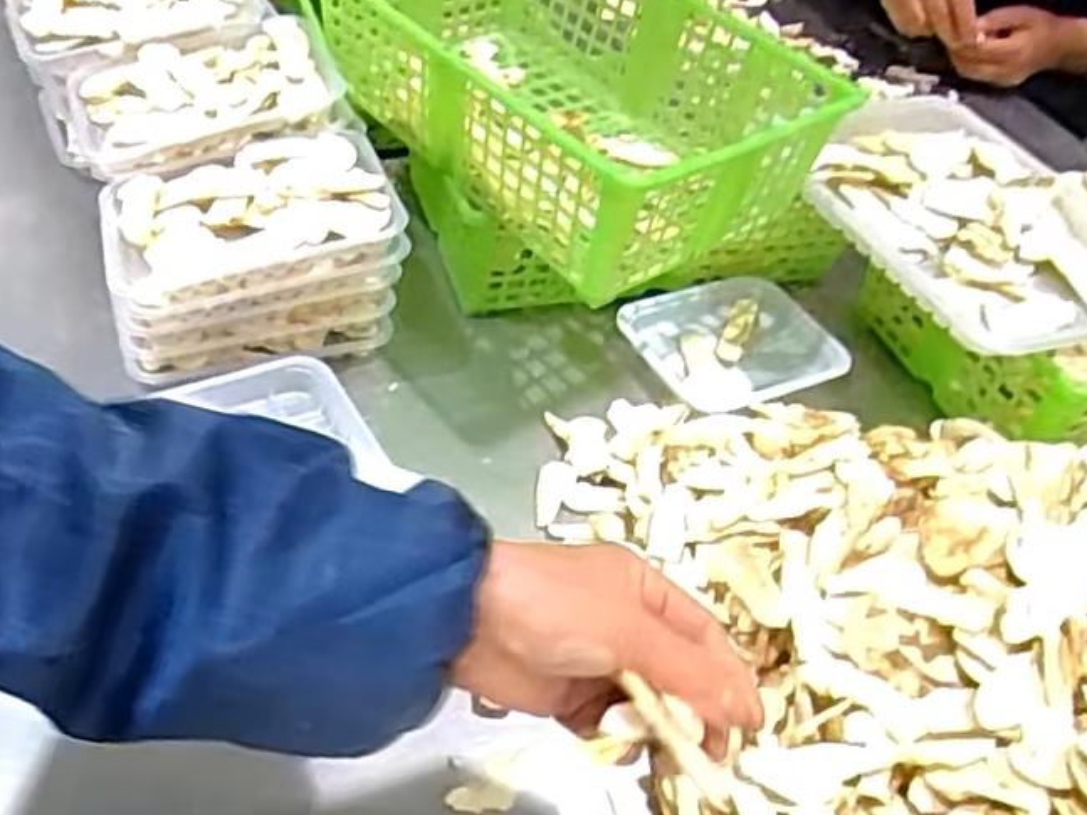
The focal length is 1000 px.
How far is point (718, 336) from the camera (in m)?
0.726
